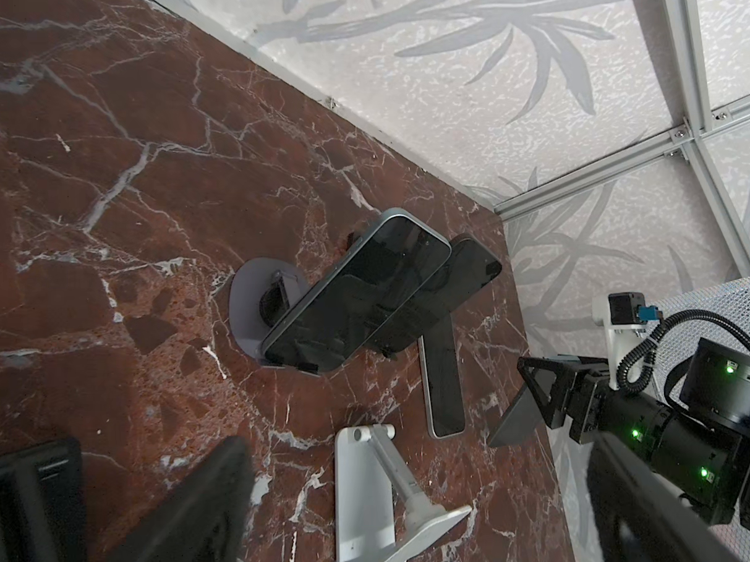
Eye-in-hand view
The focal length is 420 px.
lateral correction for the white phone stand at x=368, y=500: Left 4 centimetres.
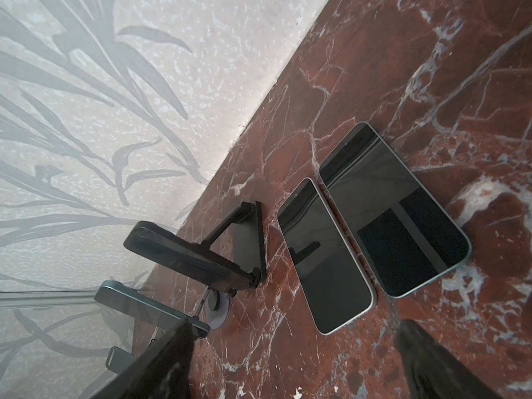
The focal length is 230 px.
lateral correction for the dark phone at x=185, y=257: Left 12 centimetres.
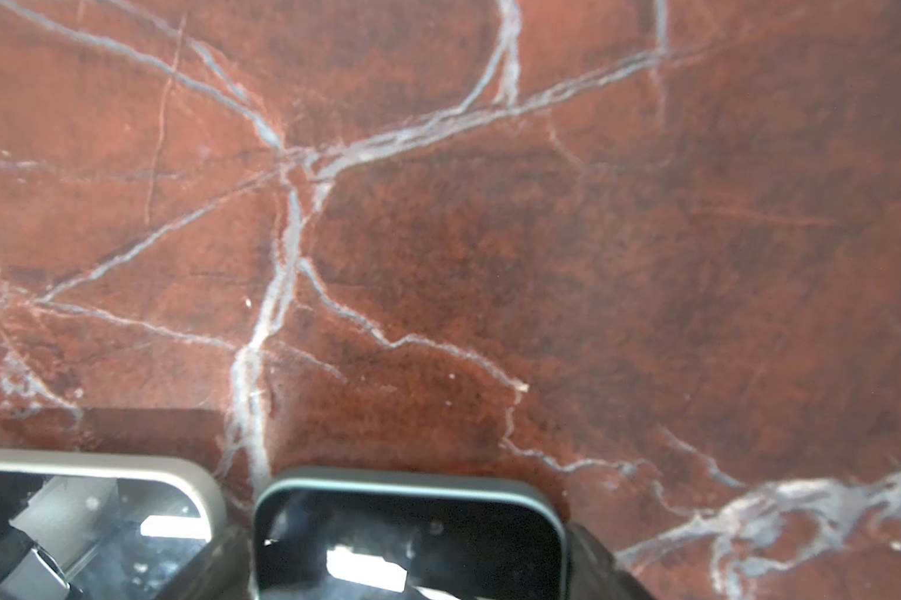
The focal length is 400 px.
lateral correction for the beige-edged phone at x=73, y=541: Left 8 centimetres.
